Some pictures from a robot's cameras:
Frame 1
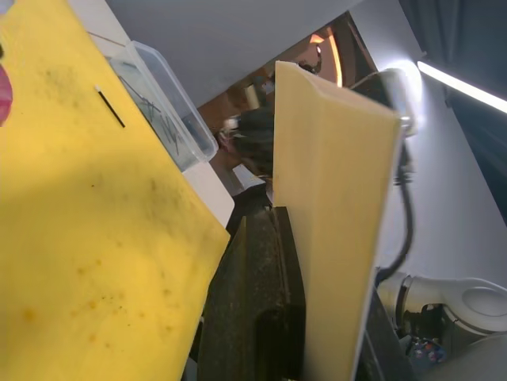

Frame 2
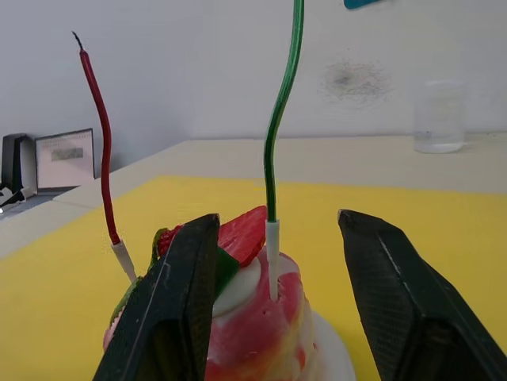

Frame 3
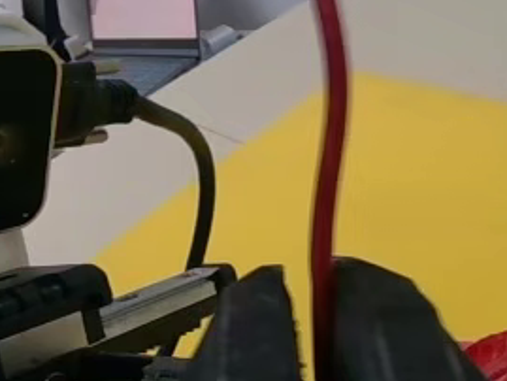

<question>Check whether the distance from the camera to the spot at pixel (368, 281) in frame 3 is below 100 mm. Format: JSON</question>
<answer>{"value": true}</answer>
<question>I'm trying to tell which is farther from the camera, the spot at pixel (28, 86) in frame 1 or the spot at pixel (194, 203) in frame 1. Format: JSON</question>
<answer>{"value": "spot at pixel (194, 203) in frame 1"}</answer>
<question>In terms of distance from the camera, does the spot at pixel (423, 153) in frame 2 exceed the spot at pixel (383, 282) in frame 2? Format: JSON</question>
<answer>{"value": true}</answer>
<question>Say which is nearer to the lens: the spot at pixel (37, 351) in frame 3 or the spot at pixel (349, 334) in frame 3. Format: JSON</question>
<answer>{"value": "spot at pixel (349, 334) in frame 3"}</answer>
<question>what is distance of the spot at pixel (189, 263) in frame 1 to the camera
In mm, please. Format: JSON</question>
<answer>{"value_mm": 351}</answer>
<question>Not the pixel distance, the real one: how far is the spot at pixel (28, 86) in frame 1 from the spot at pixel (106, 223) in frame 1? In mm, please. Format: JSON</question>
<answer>{"value_mm": 136}</answer>
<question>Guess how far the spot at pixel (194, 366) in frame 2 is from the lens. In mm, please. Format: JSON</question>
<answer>{"value_mm": 66}</answer>
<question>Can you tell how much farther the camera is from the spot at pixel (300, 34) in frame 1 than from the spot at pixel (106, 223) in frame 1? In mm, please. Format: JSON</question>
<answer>{"value_mm": 766}</answer>
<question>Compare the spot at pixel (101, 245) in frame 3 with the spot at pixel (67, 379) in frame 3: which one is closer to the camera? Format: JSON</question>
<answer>{"value": "spot at pixel (67, 379) in frame 3"}</answer>
